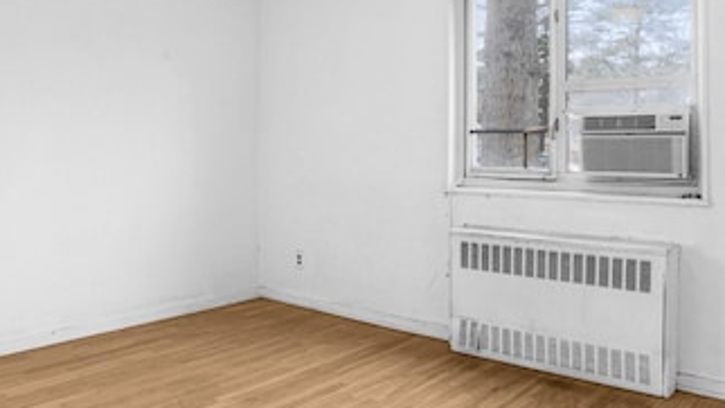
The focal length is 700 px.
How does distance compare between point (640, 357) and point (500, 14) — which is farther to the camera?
point (500, 14)

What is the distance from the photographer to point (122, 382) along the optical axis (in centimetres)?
371

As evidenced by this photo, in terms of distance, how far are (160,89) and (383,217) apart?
1839 mm

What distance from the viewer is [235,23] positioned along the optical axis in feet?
17.8

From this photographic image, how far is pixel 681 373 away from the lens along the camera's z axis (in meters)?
3.75

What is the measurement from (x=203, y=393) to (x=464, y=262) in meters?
1.70

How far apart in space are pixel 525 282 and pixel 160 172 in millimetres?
2630

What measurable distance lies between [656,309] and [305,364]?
190 cm

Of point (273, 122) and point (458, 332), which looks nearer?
point (458, 332)

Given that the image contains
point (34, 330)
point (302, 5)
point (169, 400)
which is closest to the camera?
point (169, 400)

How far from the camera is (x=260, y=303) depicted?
18.1 ft

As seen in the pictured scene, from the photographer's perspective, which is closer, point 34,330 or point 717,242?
point 717,242

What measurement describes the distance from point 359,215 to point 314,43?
135 cm

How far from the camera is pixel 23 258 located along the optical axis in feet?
13.8

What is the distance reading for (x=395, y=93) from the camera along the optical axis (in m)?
4.80

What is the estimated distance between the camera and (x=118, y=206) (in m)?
4.70

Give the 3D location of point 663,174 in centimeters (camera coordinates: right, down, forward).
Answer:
(155, -16, 373)

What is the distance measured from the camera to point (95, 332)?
457cm

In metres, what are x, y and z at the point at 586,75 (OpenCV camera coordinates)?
(1.27, -0.74, 4.05)

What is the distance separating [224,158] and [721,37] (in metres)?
3.47

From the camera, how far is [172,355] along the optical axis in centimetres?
418

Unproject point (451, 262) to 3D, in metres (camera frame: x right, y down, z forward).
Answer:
(0.54, 0.35, 4.39)

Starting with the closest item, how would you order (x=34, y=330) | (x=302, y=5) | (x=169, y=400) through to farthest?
(x=169, y=400) → (x=34, y=330) → (x=302, y=5)
